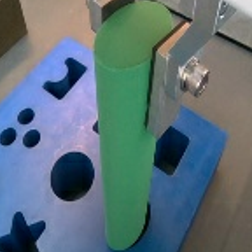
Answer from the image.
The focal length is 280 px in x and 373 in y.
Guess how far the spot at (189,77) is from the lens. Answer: about 0.12 meters
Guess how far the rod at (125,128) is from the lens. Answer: about 0.15 meters
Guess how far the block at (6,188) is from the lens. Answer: about 0.26 meters
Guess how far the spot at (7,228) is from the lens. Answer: about 0.24 meters
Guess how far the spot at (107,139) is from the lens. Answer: about 0.15 meters
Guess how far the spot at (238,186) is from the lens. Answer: about 0.32 meters
